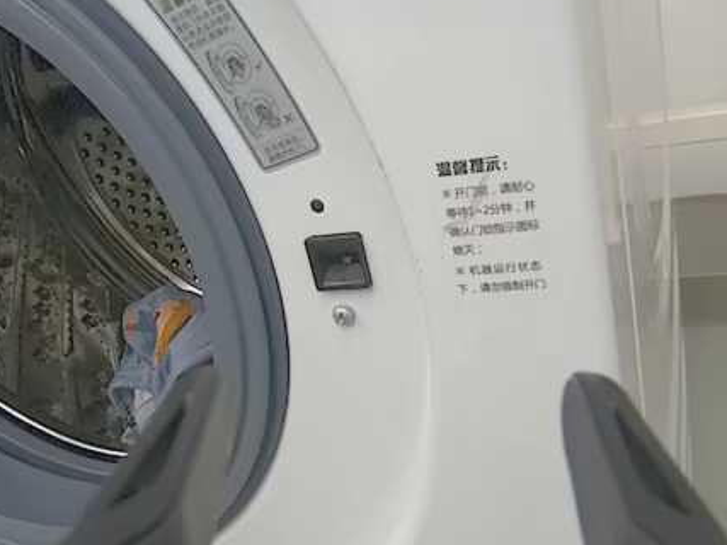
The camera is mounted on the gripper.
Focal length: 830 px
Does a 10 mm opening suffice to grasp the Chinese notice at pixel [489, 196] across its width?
No
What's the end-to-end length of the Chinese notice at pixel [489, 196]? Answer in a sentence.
At full length, the Chinese notice at pixel [489, 196] measures close to 44 mm.
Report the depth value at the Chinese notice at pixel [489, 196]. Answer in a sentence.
Along the camera's viewing axis, the Chinese notice at pixel [489, 196] is 247 mm out.
